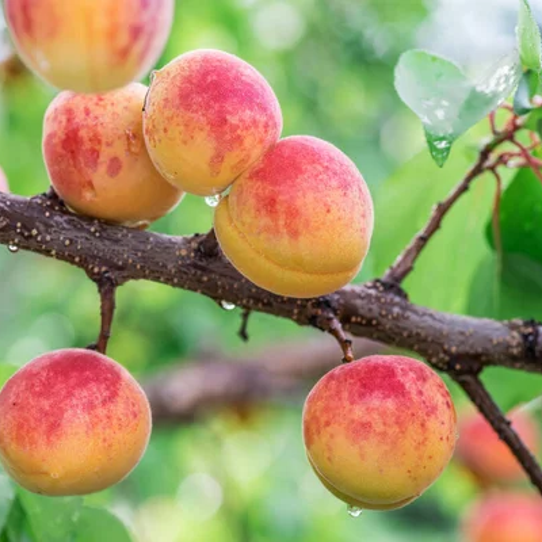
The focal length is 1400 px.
* **the thin twig seen at x=106, y=310_width:** 0.4 cm
* **the apricot seen at x=297, y=220 breadth:** 4.5 cm
* **the leaf with water droplet seen at x=450, y=95 width, estimated:** 3.3 cm
* **the thin twig seen at x=106, y=310 len:** 2.5 cm
